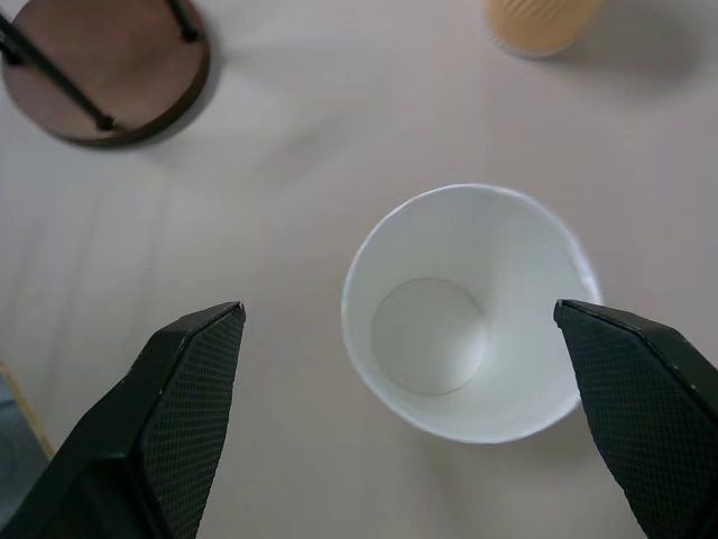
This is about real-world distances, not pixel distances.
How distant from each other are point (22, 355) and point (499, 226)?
8.67 inches

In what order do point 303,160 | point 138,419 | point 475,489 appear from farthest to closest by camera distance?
point 303,160
point 475,489
point 138,419

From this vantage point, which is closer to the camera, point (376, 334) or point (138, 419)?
point (138, 419)

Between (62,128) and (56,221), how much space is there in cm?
4.8

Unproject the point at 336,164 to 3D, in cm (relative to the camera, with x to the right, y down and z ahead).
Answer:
(-0.9, -5.4, 23.0)

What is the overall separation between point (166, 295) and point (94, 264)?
0.132ft

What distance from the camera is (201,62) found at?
234 millimetres

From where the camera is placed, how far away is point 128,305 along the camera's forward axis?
21.2 centimetres

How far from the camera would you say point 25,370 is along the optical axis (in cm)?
20.4

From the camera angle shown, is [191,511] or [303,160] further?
[303,160]

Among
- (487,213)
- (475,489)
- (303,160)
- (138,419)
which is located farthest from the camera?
(303,160)

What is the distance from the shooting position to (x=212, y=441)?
7.9 cm

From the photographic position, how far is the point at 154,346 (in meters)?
0.073

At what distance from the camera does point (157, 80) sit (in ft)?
0.756

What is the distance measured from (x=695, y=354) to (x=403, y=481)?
14.9 centimetres

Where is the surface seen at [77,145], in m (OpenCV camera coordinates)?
(-0.145, -0.065, 0.230)

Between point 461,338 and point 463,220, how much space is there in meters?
0.072

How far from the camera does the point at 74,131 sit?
0.731ft

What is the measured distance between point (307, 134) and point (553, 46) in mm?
141

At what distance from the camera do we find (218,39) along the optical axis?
0.246 metres

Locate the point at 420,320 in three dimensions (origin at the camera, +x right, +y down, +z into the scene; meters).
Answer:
(0.032, 0.025, 0.212)

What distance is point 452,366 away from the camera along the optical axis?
0.675 ft

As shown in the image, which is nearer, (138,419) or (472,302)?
(138,419)
